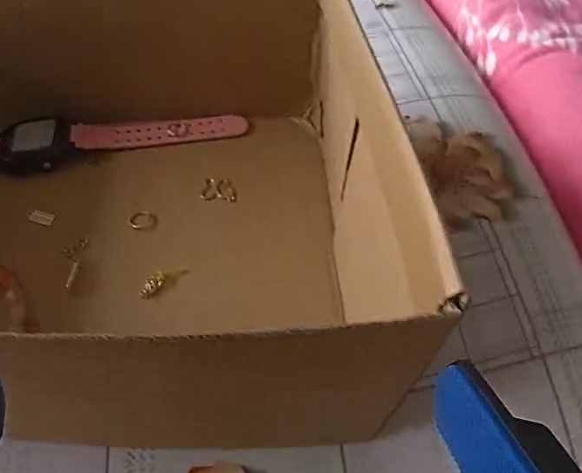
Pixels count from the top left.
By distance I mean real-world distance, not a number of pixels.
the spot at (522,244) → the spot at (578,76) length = 0.180 meters
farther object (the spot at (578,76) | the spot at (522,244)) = the spot at (578,76)
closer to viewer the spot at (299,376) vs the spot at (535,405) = the spot at (299,376)
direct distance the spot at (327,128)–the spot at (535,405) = 0.184 meters
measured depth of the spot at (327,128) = 0.301 meters
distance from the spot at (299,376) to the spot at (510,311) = 0.145 meters
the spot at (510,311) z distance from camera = 0.246 meters
